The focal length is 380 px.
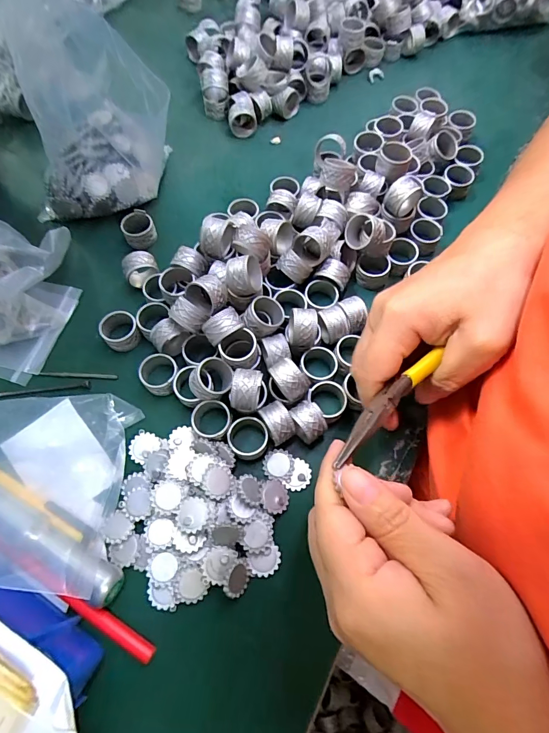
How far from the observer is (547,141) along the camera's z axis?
235mm

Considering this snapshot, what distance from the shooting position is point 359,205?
12.33 inches

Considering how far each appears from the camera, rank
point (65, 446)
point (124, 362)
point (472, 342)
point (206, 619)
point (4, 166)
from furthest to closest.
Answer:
point (4, 166) > point (124, 362) > point (65, 446) > point (206, 619) > point (472, 342)

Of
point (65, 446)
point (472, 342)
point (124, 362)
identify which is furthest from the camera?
point (124, 362)

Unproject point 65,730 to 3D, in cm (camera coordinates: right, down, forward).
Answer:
(-7.7, 13.5, 14.3)

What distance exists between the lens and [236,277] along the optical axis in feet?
0.889

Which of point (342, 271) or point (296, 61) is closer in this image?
point (342, 271)

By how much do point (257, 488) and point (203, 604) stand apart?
7.4cm

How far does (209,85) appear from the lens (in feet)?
1.289

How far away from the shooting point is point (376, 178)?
320 mm

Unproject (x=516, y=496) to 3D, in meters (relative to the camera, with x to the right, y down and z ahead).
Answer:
(0.096, 0.051, 0.153)

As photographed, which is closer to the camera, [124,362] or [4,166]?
[124,362]

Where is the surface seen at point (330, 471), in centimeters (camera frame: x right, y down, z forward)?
(2.7, 5.1, 18.6)

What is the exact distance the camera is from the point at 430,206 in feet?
1.152

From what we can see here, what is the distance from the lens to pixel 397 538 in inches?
6.00

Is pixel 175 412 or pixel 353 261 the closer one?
pixel 175 412

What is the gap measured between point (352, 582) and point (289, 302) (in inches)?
8.78

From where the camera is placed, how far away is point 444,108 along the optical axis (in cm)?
36.7

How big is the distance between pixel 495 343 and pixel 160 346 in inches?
8.44

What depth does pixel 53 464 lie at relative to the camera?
26.6 cm

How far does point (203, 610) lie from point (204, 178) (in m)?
0.376

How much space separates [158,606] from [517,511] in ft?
0.667

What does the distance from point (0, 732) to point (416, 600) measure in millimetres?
156
